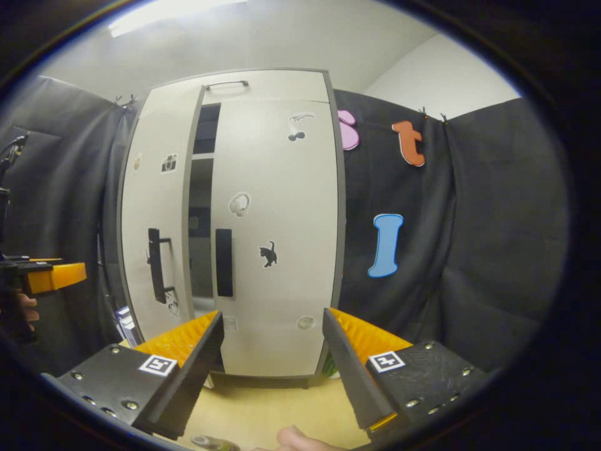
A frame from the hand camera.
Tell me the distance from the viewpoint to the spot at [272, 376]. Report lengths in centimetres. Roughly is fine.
around 39 cm
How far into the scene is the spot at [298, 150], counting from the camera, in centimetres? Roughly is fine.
around 39 cm
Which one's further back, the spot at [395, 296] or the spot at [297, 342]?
the spot at [395, 296]
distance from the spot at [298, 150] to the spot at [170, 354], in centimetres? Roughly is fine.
around 41 cm
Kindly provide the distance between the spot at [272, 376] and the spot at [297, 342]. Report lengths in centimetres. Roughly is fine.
around 16 cm
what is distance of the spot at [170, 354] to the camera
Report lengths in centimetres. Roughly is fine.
around 7 cm
